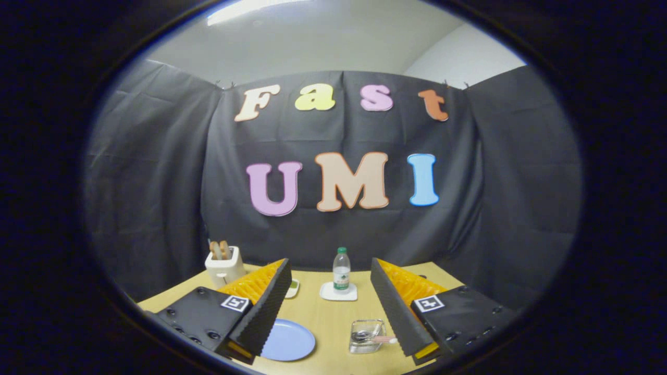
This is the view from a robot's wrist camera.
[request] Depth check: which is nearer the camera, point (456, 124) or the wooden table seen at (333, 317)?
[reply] The wooden table seen at (333, 317)
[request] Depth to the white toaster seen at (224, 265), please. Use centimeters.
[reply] 43.9 cm
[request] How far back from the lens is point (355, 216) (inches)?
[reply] 31.5 in
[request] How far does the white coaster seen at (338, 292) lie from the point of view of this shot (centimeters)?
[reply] 52.9 cm
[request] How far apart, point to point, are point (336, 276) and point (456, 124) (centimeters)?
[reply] 111.4 cm
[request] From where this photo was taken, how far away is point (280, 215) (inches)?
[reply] 32.0 in
